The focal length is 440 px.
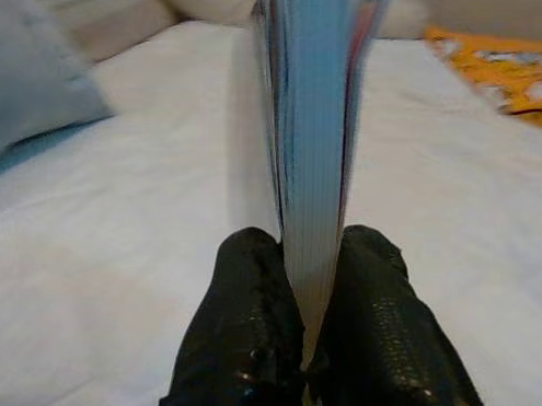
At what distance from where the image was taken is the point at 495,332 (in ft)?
1.225

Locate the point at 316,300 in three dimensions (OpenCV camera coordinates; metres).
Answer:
(0.008, 0.017, 0.076)

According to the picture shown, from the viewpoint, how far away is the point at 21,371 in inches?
12.84

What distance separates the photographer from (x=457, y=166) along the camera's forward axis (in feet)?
2.020

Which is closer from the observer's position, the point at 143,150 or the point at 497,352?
the point at 497,352

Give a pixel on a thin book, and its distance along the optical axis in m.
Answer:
[313, 111], 0.072 m

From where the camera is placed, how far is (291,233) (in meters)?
0.075

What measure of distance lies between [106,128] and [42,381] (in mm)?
374

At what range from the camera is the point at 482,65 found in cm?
105.4

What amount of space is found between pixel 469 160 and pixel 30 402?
59.0cm

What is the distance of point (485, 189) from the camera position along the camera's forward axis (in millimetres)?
567

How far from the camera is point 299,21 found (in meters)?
0.070

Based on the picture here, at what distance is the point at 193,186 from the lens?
504 millimetres

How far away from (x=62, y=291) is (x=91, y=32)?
66.8 cm

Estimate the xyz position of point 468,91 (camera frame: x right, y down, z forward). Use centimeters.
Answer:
(39.6, -22.4, 90.1)

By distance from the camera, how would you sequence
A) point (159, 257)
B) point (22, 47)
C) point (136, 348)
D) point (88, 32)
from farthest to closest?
1. point (88, 32)
2. point (22, 47)
3. point (159, 257)
4. point (136, 348)

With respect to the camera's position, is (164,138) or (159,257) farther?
(164,138)
